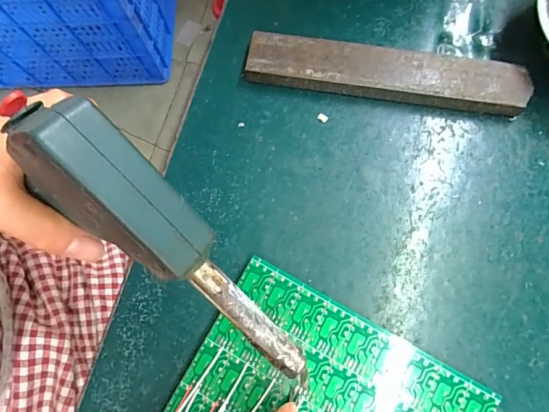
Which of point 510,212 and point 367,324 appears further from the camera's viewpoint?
point 510,212

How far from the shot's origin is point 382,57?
0.891ft

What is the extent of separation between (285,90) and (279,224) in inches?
4.11

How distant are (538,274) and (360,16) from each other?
227mm

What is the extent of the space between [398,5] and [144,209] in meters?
0.265

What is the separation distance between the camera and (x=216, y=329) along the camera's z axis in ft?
0.778

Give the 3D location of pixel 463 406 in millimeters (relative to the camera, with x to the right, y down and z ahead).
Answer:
(110, 117, 219)

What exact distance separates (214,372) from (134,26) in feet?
2.923

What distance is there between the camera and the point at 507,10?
0.291m

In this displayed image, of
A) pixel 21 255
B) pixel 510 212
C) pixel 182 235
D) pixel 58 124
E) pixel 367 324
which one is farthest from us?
pixel 21 255

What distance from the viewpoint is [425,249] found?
254mm

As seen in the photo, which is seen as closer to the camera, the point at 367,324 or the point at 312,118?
the point at 367,324

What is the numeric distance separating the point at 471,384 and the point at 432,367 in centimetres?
2.3

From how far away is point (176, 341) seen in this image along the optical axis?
0.819 ft

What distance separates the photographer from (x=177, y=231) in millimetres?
155

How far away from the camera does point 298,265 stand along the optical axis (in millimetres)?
256

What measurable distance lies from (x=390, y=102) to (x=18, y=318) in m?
0.327

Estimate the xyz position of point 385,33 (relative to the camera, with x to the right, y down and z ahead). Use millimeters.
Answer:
(87, -135, 295)

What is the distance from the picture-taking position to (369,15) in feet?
0.979

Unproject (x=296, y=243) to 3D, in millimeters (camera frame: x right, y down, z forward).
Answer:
(15, 26, 260)

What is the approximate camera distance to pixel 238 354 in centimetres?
23.3

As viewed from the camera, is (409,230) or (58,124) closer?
(58,124)

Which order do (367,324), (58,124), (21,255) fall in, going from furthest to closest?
1. (21,255)
2. (367,324)
3. (58,124)
